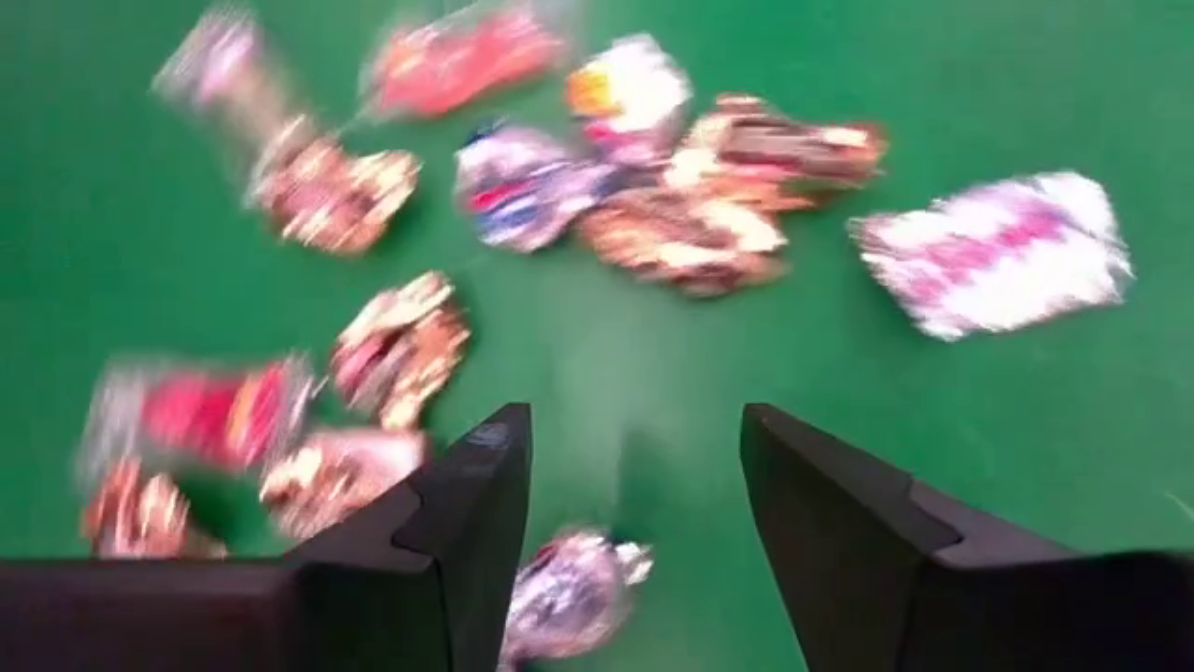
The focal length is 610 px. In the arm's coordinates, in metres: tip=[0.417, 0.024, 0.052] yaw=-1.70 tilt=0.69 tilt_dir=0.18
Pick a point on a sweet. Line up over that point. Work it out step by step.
Sweet: pixel (568, 588)
Spot straight below the gripper: (684, 463)
Offset right in the picture ≈ -0.027 m
Offset up in the picture ≈ -0.030 m
Picture right, in the arm's axes = (cos(yaw), sin(yaw)) = (cos(-1.70), sin(-1.70)) = (-0.129, -0.992)
Picture up, in the arm's axes = (-sin(yaw), cos(yaw)) = (0.992, -0.129)
Move = offset right · picture right + offset up · picture up = -0.027 · (-0.129, -0.992) + (-0.030) · (0.992, -0.129) = (-0.026, 0.031) m
Target = tip + move = (0.417, 0.024) + (-0.026, 0.031) = (0.391, 0.055) m
Distance to move = √((-0.026)² + 0.031²) = 0.040 m
Already lined up (within 0.02 m)? 0.040 ≥ 0.02, so no
